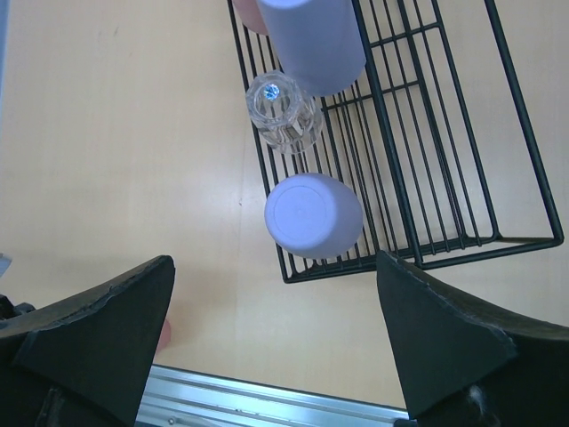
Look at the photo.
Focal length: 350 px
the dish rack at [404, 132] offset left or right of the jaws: right by 16.2cm
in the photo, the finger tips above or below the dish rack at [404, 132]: below
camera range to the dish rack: 46.2cm
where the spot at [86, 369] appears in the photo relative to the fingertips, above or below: below
